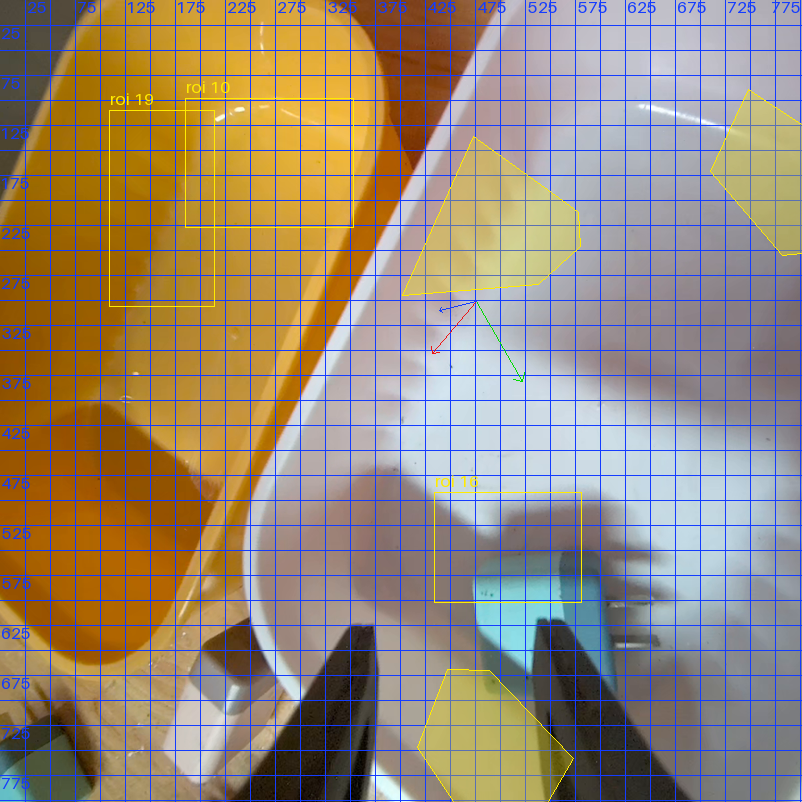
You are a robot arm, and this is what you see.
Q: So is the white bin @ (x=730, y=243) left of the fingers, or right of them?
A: Right
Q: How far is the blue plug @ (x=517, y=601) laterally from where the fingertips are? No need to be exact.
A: Right: 21 mm
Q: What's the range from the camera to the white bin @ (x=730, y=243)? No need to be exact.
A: About 169 mm
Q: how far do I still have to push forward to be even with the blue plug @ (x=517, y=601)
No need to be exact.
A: About 46 mm
